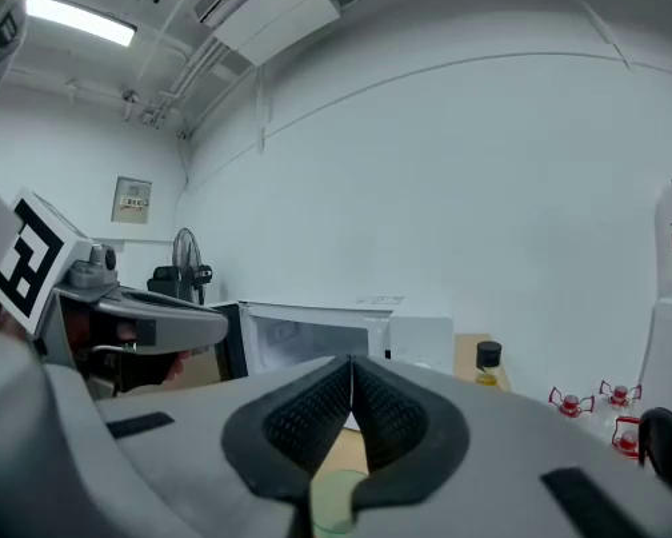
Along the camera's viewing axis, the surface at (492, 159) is 64 cm out.
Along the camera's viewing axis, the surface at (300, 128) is 120 cm out.
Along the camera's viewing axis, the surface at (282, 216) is 128 cm out.
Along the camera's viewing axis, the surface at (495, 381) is 20 cm out.
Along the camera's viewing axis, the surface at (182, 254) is 145 cm out.
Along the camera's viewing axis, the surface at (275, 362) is 51 cm out.
